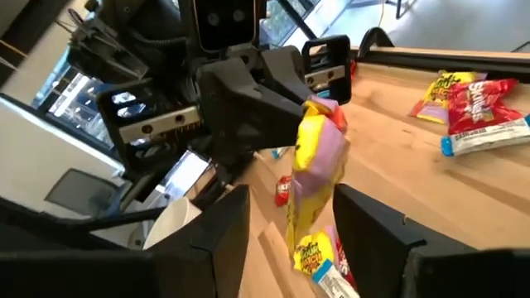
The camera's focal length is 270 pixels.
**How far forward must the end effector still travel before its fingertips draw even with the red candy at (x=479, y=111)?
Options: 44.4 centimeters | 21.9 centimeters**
21.9 centimeters

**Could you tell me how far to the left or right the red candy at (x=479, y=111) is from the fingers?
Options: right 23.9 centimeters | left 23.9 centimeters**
right 23.9 centimeters

